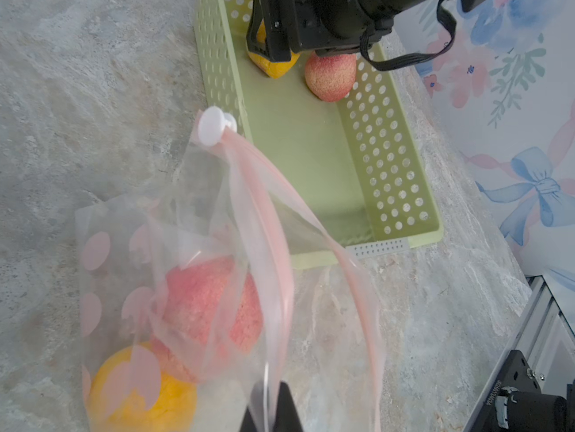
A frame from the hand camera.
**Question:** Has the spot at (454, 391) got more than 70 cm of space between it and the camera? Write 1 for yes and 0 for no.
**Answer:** 0

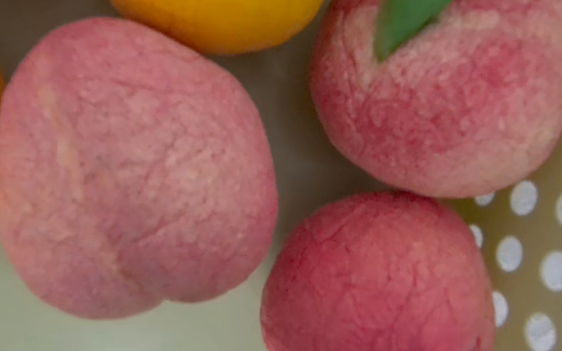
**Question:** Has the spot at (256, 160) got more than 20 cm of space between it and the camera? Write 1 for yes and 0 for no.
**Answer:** 0

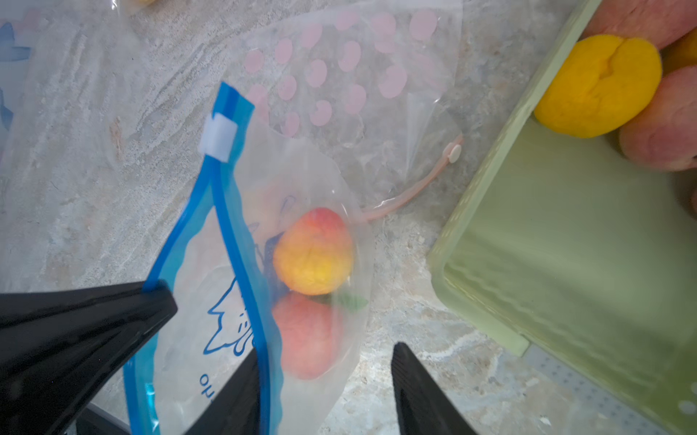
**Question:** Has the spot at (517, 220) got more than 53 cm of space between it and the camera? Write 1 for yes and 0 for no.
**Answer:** 0

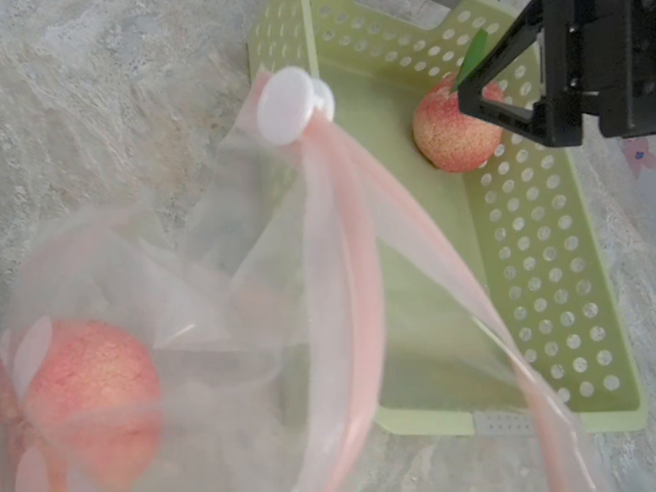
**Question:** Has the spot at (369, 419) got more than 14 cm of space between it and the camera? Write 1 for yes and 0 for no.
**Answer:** 0

